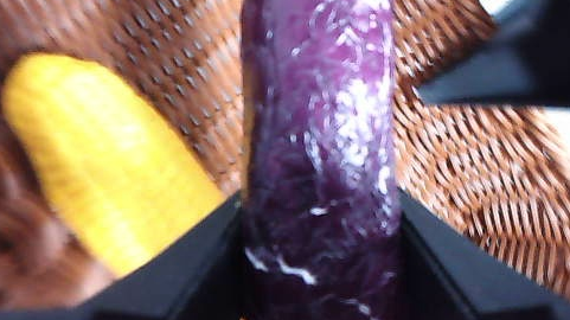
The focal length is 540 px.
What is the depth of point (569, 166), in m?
0.235
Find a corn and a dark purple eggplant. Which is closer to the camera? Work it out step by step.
Corn: pixel (100, 154), depth ~ 18.9 cm
Dark purple eggplant: pixel (322, 83), depth ~ 8.7 cm
Depths: 8.7 < 18.9
Closer to the camera: dark purple eggplant
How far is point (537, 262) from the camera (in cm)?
24.0
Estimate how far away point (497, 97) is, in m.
0.222
